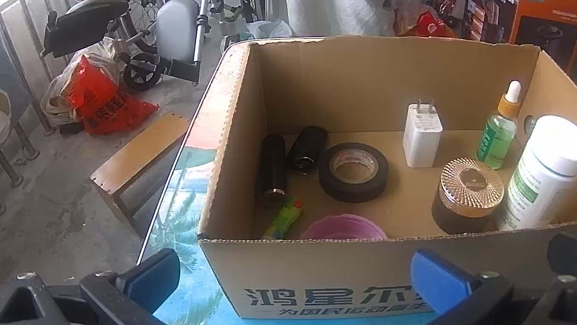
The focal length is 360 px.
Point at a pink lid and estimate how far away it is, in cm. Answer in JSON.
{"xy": [342, 227], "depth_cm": 29.2}
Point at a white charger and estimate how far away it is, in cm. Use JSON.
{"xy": [424, 132], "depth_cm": 32.2}
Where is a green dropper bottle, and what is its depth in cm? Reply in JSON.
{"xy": [499, 128], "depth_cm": 30.8}
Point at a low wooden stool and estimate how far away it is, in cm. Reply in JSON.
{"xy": [139, 157], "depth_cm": 84.4}
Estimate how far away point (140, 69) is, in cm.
136.7
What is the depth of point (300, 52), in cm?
33.7
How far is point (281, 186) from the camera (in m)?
0.333
